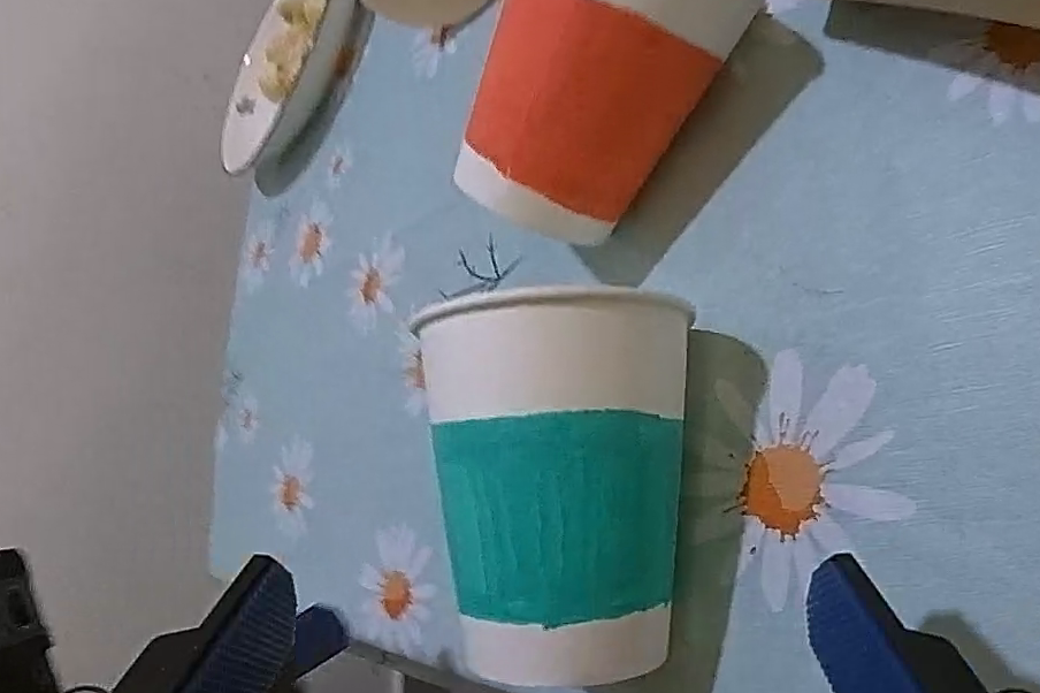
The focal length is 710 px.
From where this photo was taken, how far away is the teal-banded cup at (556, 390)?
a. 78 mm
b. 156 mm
b

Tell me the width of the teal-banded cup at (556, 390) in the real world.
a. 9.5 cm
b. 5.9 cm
b

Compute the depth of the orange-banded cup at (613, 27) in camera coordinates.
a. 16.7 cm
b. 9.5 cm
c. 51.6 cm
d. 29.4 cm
a

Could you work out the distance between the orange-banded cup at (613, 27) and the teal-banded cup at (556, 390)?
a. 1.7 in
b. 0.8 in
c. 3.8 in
c

